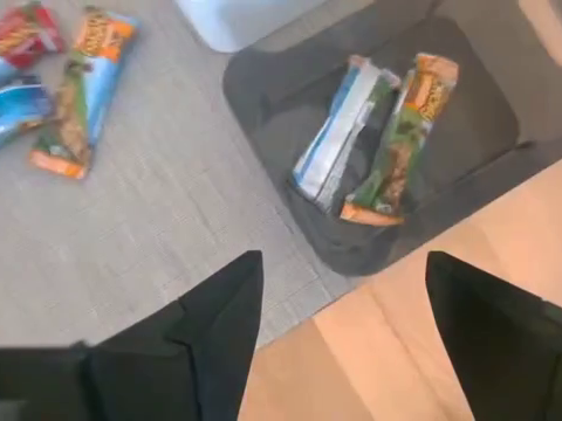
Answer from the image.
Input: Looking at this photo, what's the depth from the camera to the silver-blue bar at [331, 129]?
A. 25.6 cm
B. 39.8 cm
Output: A
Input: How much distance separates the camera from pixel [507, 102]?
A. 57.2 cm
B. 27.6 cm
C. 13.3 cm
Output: B
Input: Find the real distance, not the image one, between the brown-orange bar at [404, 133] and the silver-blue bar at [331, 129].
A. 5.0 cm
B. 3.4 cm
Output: A
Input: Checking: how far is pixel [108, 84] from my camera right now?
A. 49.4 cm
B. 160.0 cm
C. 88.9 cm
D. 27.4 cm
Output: D
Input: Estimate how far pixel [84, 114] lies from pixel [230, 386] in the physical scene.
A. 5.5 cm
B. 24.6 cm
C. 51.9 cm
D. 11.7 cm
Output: B
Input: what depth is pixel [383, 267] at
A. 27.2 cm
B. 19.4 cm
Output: A
